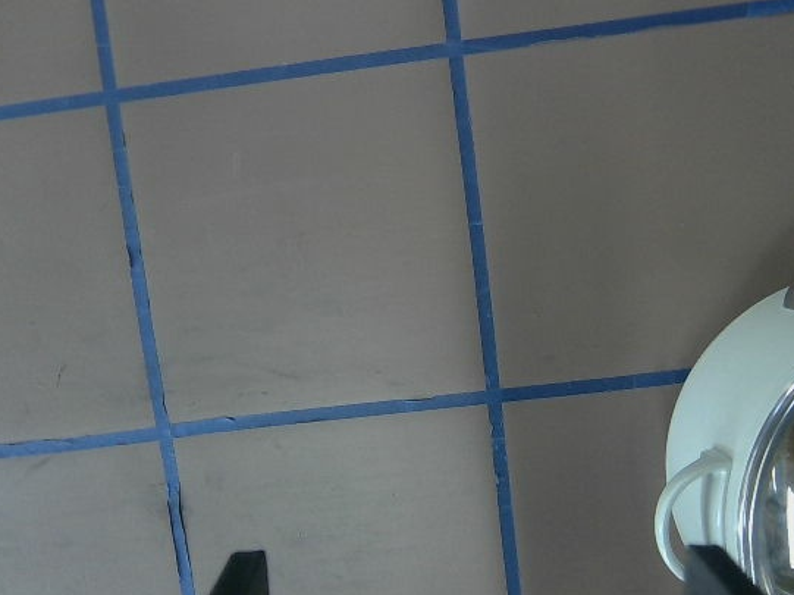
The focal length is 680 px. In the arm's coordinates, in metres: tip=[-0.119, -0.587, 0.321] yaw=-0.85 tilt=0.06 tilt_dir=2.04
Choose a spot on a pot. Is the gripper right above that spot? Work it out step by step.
Pot: pixel (722, 392)
Going straight down, the gripper lands at: (463, 360)
Error right in the picture ~ 0.148 m
Error up in the picture ~ -0.006 m
Picture right, in the arm's axes = (cos(yaw), sin(yaw)) = (cos(-0.85), sin(-0.85)) = (0.660, -0.751)
Picture up, in the arm's axes = (-sin(yaw), cos(yaw)) = (0.751, 0.660)
Move = error right * picture right + error up * picture up = 0.148 * (0.660, -0.751) + (-0.006) * (0.751, 0.660) = (0.093, -0.115) m
New position = tip + move = (-0.119, -0.587) + (0.093, -0.115) = (-0.026, -0.702) m
Length of the move = sqrt(0.093**2 + (-0.115)**2) = 0.148 m
Lined up (within 0.02 m)? 0.148 >= 0.02, so no
